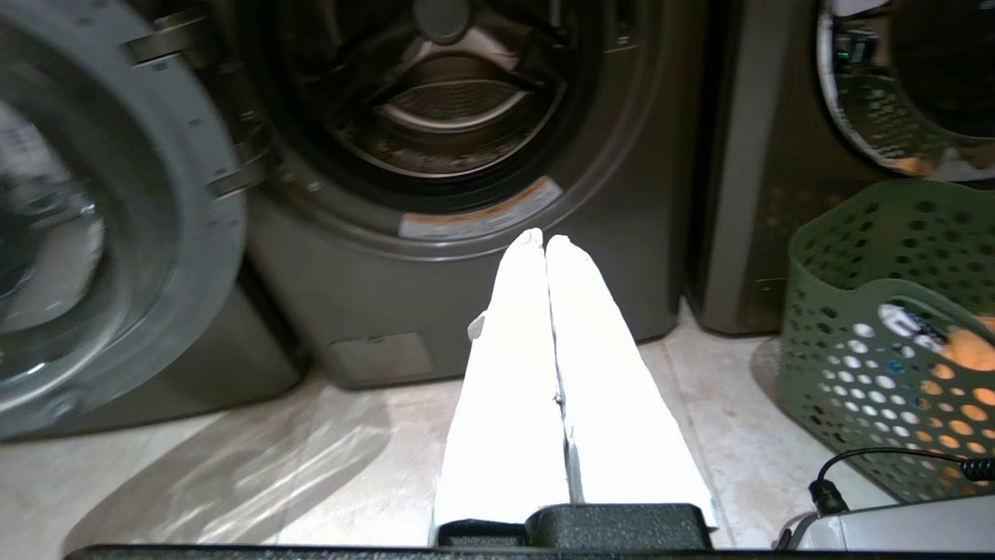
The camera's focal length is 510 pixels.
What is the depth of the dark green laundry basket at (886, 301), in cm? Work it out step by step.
Actual size ≈ 34.8 cm
Endpoints: (886, 182), (886, 445)
Size in the image = 445 - 182 = 263 px
Depth = focal length · actual size / size in the image = 510 · 34.8 / 263 = 67.5 cm
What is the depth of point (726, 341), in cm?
92.0
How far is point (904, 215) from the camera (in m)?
0.700
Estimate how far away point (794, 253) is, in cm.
61.9
